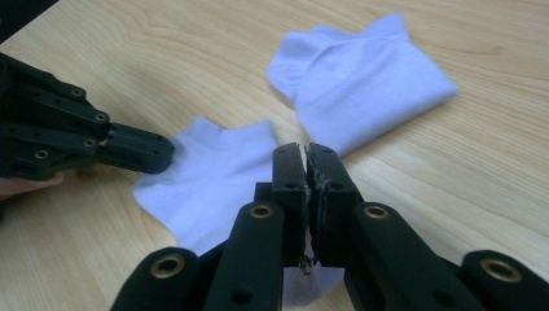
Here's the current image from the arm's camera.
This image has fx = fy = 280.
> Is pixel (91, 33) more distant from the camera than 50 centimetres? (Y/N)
N
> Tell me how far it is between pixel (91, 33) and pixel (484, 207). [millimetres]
My estimate is 395 millimetres.
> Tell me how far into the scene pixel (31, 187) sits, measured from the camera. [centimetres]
About 18.1 centimetres from the camera.
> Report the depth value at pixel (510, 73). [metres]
That's 0.167 metres.
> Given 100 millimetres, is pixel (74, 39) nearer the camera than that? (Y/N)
N
